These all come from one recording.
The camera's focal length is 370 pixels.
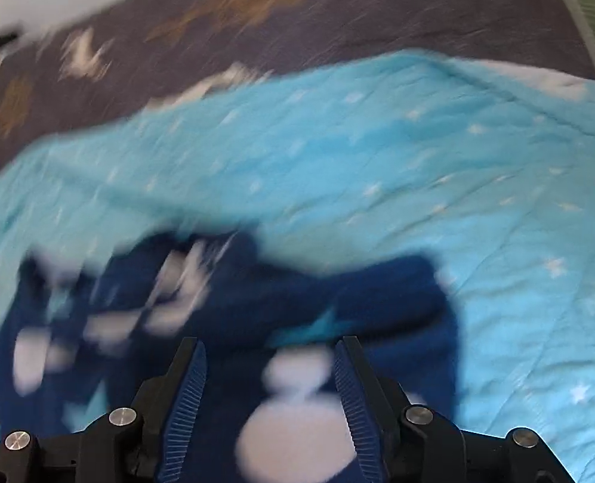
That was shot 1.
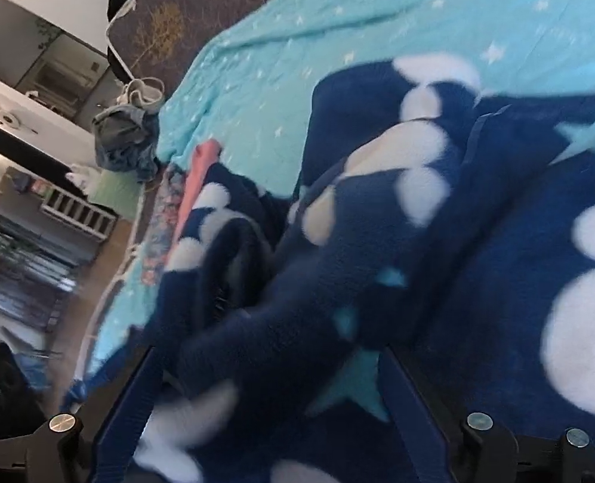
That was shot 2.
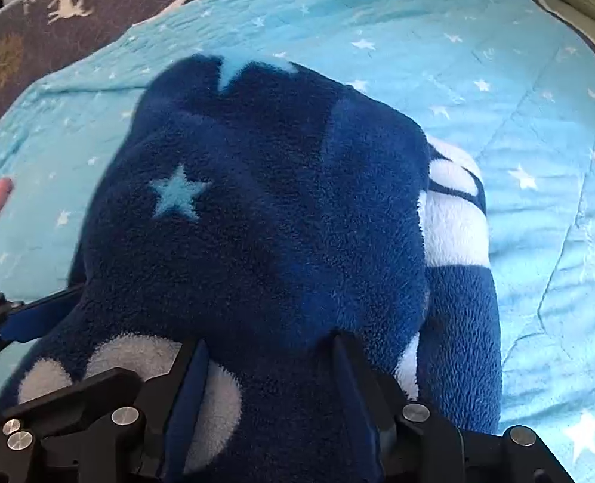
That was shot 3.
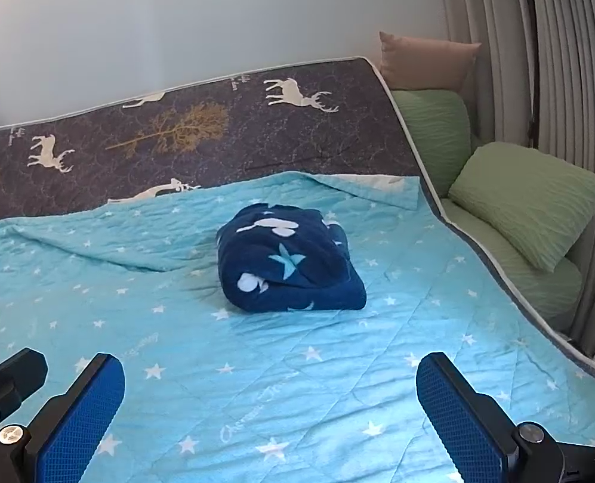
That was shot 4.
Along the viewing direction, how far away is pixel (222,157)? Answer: 108.0 centimeters
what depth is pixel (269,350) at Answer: 42.3 centimeters
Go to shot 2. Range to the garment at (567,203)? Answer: 13.7 centimeters
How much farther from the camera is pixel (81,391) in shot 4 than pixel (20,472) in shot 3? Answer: 3.0 centimeters
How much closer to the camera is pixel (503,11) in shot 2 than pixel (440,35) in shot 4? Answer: 101.5 centimeters
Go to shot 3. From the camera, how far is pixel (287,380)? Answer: 10.1 centimeters
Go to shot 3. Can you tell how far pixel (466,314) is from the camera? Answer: 11.5 centimeters
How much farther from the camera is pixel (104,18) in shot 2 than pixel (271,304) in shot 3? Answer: 130.2 centimeters
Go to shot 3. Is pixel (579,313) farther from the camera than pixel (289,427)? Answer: yes
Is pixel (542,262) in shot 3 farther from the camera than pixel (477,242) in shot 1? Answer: no
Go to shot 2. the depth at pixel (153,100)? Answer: 128.1 centimeters
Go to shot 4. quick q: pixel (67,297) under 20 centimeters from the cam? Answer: no
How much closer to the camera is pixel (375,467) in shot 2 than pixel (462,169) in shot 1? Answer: 31.3 centimeters
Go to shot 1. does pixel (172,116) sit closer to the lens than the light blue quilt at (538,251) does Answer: no
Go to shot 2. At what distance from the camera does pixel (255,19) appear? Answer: 82.1 centimeters
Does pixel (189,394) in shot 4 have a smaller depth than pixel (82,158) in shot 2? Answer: yes
